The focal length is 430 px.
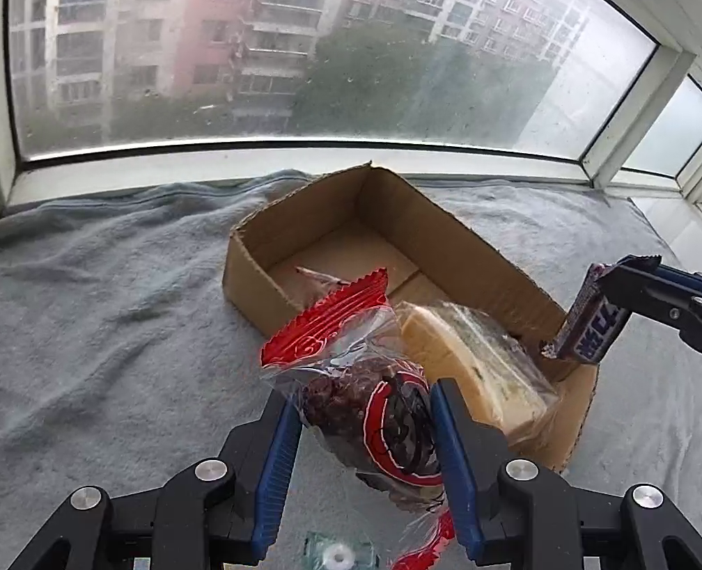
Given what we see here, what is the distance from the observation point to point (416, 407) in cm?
10.4

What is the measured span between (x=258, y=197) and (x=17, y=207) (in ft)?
0.713

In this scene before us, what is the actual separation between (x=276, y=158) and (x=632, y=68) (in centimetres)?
59.9

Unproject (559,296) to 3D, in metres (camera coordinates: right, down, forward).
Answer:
(0.231, 0.013, 0.436)

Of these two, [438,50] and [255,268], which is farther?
[438,50]

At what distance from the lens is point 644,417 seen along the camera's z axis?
0.356 m

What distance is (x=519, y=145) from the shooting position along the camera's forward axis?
58.2cm

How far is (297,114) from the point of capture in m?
0.394

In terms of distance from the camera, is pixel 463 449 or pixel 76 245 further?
pixel 76 245

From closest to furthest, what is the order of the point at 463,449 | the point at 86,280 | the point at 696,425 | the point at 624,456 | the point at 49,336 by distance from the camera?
the point at 463,449 < the point at 49,336 < the point at 86,280 < the point at 624,456 < the point at 696,425

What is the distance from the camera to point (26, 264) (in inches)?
10.05

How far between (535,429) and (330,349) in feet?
0.672

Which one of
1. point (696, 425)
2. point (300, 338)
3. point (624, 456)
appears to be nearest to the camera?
point (300, 338)

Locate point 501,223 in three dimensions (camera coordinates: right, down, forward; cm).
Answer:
(18.1, -7.4, 49.1)

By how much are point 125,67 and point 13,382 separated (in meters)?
0.247

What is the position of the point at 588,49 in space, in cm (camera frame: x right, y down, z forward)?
(32.9, -32.9, 46.3)

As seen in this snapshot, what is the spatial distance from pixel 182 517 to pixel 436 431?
63 millimetres

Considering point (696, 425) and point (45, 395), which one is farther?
point (696, 425)

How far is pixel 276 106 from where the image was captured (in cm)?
37.6

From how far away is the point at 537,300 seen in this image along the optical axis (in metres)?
0.330

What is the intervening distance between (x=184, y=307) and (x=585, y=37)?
57.6cm

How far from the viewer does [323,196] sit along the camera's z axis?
0.338 m

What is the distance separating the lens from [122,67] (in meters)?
0.275
